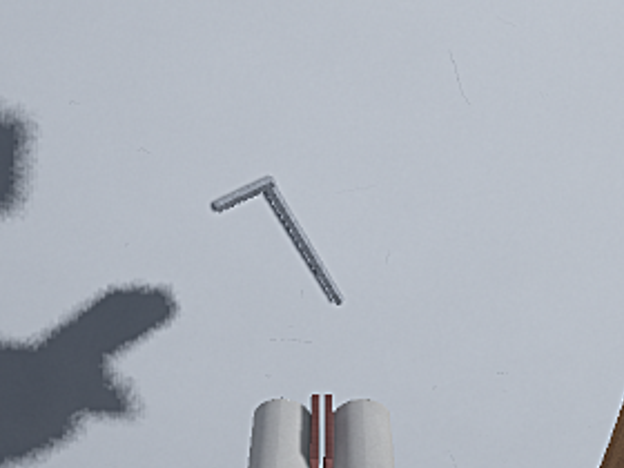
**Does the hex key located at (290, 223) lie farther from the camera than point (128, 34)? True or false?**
true

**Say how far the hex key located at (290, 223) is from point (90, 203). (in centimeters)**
That's roughly 8.1 cm.

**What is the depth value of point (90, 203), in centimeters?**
I'd say 22.6 cm.

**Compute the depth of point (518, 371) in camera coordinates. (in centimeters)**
Somewhere near 27.8 cm.

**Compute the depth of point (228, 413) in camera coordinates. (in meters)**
It's 0.293 m away.

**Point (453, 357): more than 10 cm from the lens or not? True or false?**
true

